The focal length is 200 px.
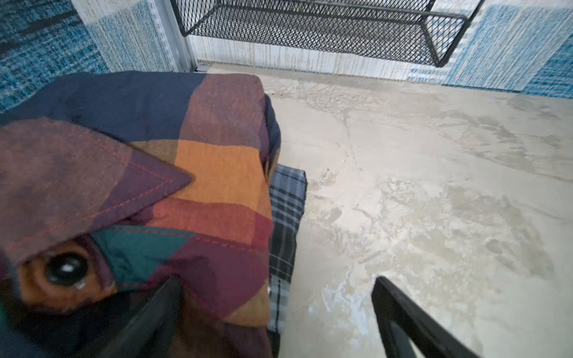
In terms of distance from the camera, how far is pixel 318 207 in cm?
20.3

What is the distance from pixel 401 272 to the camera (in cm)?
16.6

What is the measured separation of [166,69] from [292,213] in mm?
386

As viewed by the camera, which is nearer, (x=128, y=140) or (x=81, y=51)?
(x=128, y=140)

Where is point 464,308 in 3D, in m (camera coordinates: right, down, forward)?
(0.143, 0.096, 0.151)

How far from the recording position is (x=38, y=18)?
0.20 m

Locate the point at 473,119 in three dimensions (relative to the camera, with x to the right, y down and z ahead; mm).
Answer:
(291, -74, 292)

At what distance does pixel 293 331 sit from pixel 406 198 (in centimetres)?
16.4

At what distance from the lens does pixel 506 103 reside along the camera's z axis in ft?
1.04

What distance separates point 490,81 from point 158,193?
0.54 meters

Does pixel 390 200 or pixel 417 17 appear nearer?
pixel 390 200

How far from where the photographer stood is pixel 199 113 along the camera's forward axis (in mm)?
137

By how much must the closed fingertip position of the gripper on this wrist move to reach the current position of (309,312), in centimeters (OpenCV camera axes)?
(2.7, 4.6, 5.4)

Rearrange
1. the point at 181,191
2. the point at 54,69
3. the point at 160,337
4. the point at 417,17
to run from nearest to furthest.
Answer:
the point at 160,337, the point at 181,191, the point at 54,69, the point at 417,17

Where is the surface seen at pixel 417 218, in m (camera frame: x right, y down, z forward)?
(0.140, 0.041, 0.196)

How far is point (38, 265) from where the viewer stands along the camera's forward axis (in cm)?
8.2

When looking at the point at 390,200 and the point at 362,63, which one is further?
the point at 362,63

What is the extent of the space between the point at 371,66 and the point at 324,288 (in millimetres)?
374

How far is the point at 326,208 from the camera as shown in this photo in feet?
0.66

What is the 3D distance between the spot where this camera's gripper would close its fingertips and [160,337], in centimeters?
4.7

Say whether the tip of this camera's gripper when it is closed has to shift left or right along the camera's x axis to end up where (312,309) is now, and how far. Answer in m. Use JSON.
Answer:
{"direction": "right", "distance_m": 0.029}

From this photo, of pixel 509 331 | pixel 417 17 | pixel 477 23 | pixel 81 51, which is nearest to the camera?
pixel 509 331

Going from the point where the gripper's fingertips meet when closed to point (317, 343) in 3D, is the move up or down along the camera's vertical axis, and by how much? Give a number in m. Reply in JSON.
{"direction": "down", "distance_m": 0.059}

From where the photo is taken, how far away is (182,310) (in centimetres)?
8.8

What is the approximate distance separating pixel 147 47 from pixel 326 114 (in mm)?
322

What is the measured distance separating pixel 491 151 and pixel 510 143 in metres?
0.04

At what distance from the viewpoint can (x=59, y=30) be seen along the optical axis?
0.22 meters
